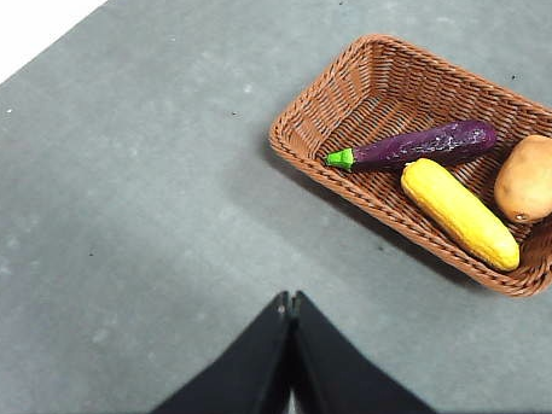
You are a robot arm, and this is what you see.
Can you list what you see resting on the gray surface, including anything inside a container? There is a brown woven basket holding a purple eggplant, a long yellow vegetable and a brown potato-like item.
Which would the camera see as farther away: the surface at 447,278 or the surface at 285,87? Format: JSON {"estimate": "surface at 285,87"}
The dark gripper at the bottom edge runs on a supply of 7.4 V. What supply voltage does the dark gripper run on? 7.4 V
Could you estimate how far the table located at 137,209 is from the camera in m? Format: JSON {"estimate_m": 0.601}
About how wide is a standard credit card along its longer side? A standard credit card is about 8.6 centimeters along its longer side.
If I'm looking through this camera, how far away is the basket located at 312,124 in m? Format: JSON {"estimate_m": 0.576}
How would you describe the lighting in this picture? Bright, with soft shadows
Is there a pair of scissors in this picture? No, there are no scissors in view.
